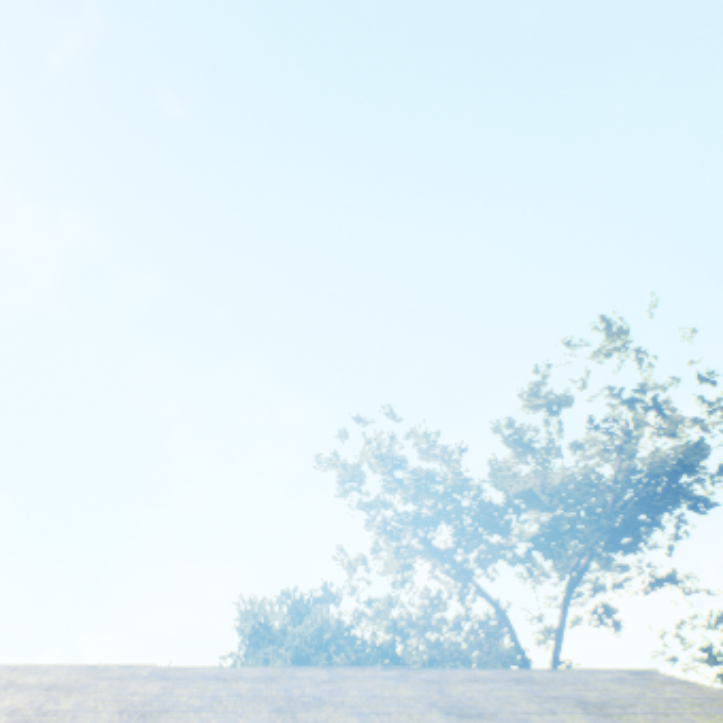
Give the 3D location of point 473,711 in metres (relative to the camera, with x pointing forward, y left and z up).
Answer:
(9.37, -1.64, -5.20)

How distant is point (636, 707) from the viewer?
1011 cm

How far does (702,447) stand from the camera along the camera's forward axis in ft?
111

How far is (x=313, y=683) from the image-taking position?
11.1 meters

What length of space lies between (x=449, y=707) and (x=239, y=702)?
317cm

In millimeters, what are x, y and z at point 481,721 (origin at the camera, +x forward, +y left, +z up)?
(8742, -1646, -5006)

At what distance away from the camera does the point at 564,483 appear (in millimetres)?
25243

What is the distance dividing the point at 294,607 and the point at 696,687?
2446 inches

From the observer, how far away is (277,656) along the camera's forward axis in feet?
230

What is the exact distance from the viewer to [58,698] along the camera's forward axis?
30.0 ft

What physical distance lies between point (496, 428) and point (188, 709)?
72.4 feet

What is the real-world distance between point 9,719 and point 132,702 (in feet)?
5.85

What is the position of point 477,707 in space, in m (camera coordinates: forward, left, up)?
(9.68, -1.75, -5.30)

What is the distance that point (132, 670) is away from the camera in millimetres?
11672

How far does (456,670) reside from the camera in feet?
42.5

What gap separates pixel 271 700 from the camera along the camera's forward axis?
957 cm

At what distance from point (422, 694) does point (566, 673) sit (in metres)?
4.17

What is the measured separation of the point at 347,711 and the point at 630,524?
76.6 ft
